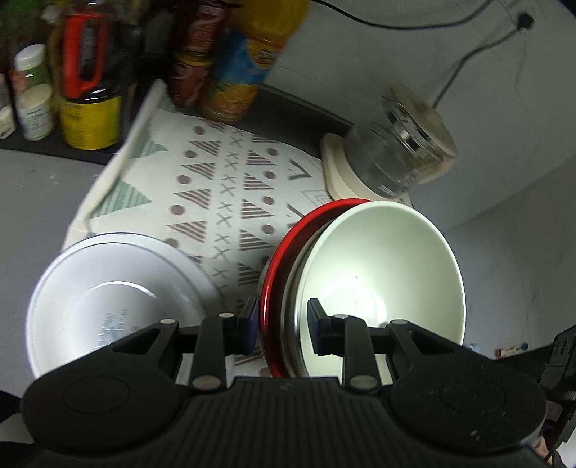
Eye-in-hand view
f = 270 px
The distance between the lens and the spot at pixel (276, 355) is 13.9 centimeters.
The distance between the lens and the plate @ (108, 299) is 21.8 centimeters.
The distance between the lens and the kettle @ (400, 158) is 35.7 centimeters.
The distance between the lens and the spot at pixel (171, 106) is 33.0 centimeters.
The distance between the lens and the stacked bowls @ (382, 281) is 21.9 centimeters.
The distance between the lens and the cloth @ (230, 202) is 34.2 centimeters.
